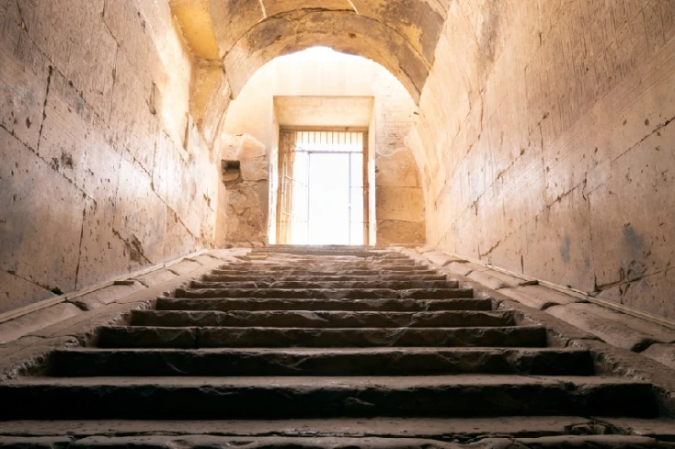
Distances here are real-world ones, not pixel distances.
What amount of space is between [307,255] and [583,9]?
4.23 metres

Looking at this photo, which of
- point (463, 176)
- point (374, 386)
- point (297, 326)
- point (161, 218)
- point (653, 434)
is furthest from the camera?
point (463, 176)

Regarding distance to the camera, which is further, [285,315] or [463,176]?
[463,176]

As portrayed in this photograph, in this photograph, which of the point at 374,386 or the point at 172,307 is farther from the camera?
the point at 172,307

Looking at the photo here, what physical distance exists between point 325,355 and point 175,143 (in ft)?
12.9

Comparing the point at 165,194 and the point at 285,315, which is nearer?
the point at 285,315

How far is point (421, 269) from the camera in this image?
17.3 feet

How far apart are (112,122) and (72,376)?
2.25 meters

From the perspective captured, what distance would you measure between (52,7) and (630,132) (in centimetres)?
341

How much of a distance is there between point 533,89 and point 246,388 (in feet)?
10.4

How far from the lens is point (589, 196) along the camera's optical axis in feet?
9.88

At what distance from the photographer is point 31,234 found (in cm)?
281

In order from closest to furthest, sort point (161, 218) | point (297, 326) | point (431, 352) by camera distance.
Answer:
point (431, 352) → point (297, 326) → point (161, 218)

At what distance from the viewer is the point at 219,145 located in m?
7.89

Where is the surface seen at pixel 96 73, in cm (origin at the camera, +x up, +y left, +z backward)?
(110, 176, -361)

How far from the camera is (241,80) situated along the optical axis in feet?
24.5

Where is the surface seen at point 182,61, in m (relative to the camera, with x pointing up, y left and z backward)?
(1.95, 1.85, -5.89)

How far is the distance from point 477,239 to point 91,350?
412cm

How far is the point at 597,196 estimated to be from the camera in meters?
2.93

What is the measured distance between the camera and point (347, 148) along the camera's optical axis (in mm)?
11484

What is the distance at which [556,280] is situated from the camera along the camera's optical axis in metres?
3.44

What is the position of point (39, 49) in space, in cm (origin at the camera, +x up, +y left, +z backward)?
(102, 174, -287)

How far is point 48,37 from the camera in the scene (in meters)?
2.97
